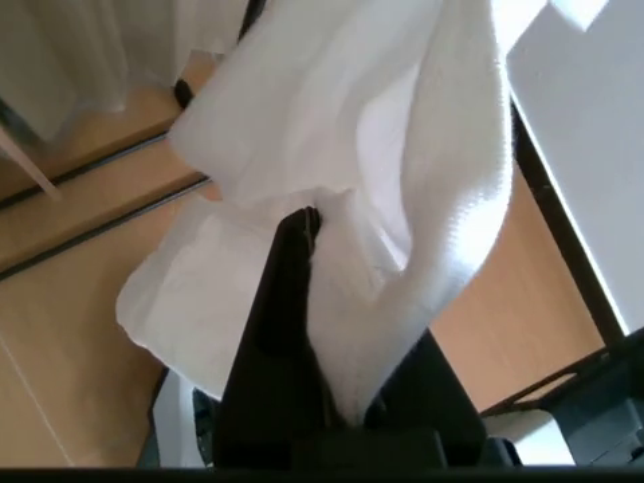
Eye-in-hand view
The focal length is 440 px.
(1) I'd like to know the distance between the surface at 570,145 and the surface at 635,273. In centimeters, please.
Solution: 45.2 cm
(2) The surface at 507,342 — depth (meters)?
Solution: 1.522 m
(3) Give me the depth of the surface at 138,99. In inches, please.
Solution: 46.4 in
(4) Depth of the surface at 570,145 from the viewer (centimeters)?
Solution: 142.7 cm
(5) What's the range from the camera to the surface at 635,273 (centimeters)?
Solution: 145.3 cm
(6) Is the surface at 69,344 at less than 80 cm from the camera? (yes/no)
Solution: no
